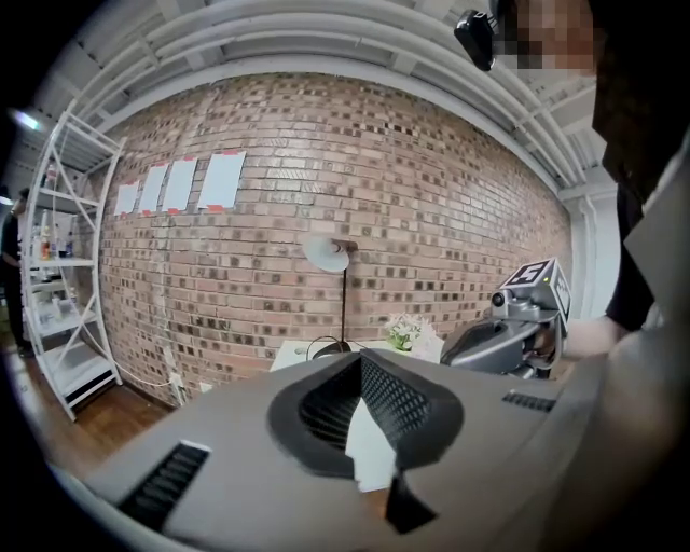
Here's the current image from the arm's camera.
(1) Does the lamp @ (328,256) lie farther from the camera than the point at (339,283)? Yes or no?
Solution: No
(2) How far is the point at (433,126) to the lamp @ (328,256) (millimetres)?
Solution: ~1132 millimetres
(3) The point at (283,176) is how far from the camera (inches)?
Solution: Roughly 25.5 inches from the viewpoint.
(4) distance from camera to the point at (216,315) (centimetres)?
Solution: Around 60.1 centimetres.
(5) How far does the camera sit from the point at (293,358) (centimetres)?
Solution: Around 54.0 centimetres.
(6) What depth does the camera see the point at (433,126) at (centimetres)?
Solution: The depth is 80.7 centimetres.
